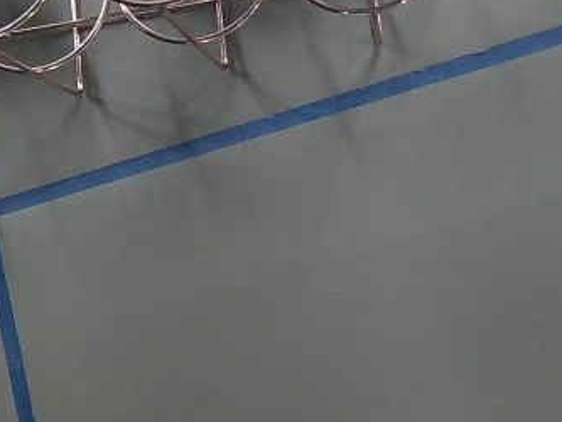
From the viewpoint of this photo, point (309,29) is 0.44 m away.
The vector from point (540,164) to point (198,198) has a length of 0.18 m.
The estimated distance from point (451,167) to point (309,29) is 0.11 m.
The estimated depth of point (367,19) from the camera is 0.43 m.
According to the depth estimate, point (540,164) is 0.41 m from the camera.
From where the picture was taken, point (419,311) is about 0.42 m away.
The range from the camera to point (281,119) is 0.44 m.
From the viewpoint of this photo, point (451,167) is 0.42 m away.
